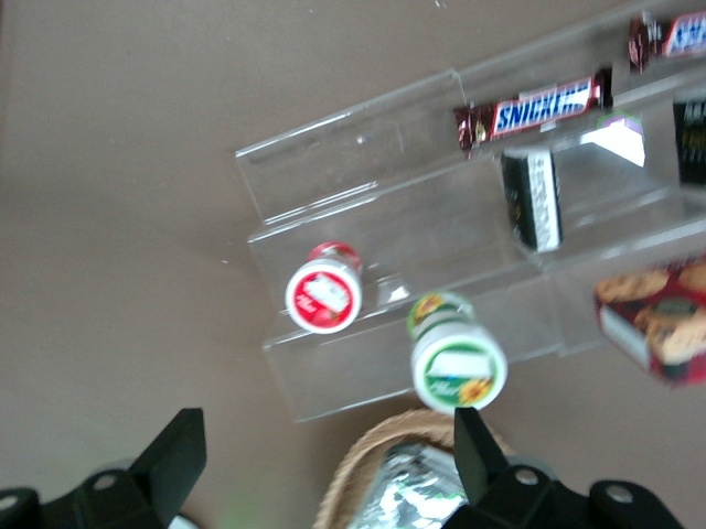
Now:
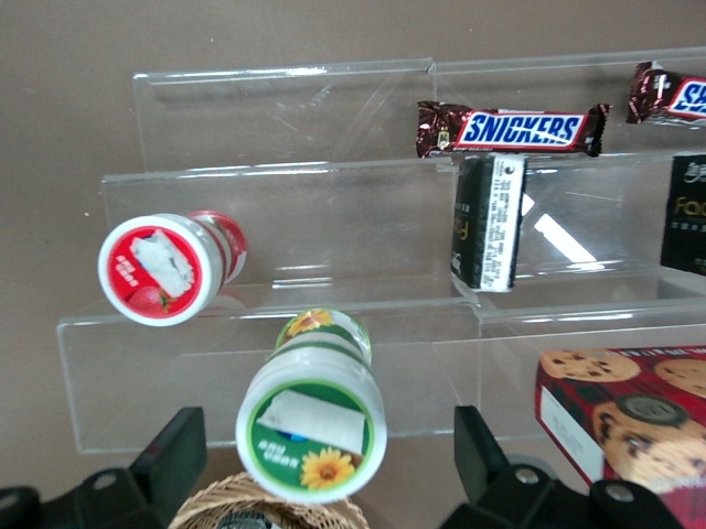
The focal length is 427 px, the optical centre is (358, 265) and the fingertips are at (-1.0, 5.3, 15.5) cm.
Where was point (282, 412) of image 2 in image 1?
[440, 366]
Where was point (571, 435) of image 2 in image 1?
[624, 339]
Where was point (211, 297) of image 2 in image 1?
[361, 305]
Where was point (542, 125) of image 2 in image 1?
[558, 98]
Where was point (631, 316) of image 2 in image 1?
[657, 243]
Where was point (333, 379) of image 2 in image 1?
[463, 340]
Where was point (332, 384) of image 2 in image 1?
[463, 343]
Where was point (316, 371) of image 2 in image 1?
[451, 339]
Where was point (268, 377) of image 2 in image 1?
[426, 349]
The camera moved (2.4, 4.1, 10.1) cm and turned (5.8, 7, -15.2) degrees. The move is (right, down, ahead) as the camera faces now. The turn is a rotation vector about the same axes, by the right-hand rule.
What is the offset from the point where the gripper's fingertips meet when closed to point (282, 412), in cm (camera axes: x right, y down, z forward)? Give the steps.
Match in image 1: (440, 366)
Lens distortion: small
Corrected for the turn = (440, 366) rotated by (-5.8, -7, 15.2) degrees = (354, 423)
Disparity in x = 354 − 282 = 72 px
Pixels from centre = 354 − 358 = -4 px
Depth = (focal length × move right − pixels from centre × move ahead) ÷ disparity = (427 × 2.4 − (-4) × 10.1) ÷ 72 = (1024.8 − (-40.4)) ÷ 72 = 1065.2 ÷ 72 = 14.8 cm
Right of the camera = (x − centre x) × depth ÷ focal length = (282 − 358) × 14.8 ÷ 427 = -2.6 cm
Down from the camera = (y − centre y) × depth ÷ focal length = (412 − 265) × 14.8 ÷ 427 = 5.1 cm
From the fingertips = (right, down, depth) − fingertips = (-2.6, 5.1, 14.8) − (-1.0, 5.3, 15.5) = (-1.6, -0.2, -0.7) cm
Would closing now pinch that exact spot? yes
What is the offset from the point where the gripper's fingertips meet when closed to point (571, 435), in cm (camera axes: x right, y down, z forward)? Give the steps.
Match in image 1: (624, 339)
Lens distortion: small
Corrected for the turn = (624, 339) rotated by (-5.8, -7, 15.2) degrees = (531, 437)
Disparity in x = 531 − 571 = -40 px
Pixels from centre = 531 − 358 = 173 px
Depth = (focal length × move right − pixels from centre × move ahead) ÷ disparity = (427 × 2.4 − 173 × 10.1) ÷ (-40) = (1024.8 − 1747.3) ÷ (-40) = -722.5 ÷ (-40) = 18.1 cm
Right of the camera ≈ 9.1 cm
Down from the camera ≈ 7.4 cm
From the fingertips = (right, down, depth) − fingertips = (9.1, 7.4, 18.1) − (-1.0, 5.3, 15.5) = (10.1, 2.1, 2.6) cm
Would closing now pinch that exact spot? no
